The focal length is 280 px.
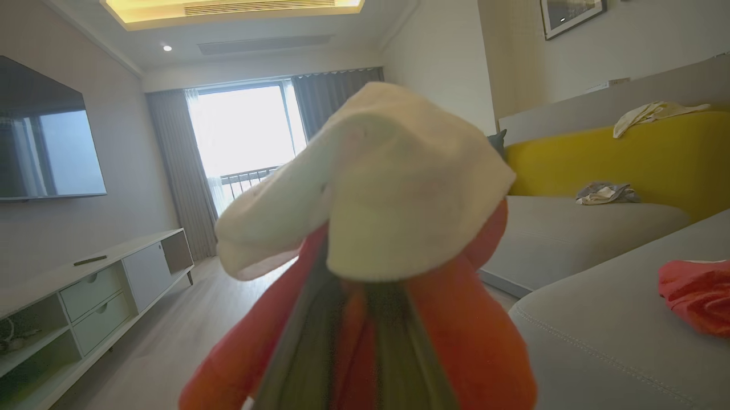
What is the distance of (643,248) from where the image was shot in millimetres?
661

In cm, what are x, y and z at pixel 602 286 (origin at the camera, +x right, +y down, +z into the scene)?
(48.8, 18.3, 55.4)

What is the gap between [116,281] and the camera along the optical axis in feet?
4.18

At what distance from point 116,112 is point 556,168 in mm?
3339

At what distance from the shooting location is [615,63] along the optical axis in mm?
1568

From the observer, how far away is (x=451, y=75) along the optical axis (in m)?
2.57

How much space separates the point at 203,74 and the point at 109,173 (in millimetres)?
1566

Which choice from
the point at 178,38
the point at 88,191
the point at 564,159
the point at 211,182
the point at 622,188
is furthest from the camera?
the point at 211,182

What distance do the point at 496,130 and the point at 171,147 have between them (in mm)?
3258

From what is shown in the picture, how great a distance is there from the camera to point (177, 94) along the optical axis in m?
3.03

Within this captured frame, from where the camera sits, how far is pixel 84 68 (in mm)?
2053

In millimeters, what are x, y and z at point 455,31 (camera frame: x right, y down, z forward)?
(797, -1435, 2398)

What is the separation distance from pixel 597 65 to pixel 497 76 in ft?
2.19

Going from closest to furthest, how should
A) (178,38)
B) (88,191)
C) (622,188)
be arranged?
(622,188)
(88,191)
(178,38)

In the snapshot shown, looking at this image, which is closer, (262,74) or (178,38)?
(178,38)

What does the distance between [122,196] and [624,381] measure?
2900 millimetres

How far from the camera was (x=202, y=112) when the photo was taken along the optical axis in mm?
3233

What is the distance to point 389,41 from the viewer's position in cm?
350.6

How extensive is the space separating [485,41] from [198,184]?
3135mm

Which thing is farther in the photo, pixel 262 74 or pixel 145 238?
pixel 262 74

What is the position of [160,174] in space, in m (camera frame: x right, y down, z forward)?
(-2.137, -0.235, 2.913)

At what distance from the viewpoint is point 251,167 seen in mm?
3424

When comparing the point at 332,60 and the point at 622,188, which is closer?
the point at 622,188
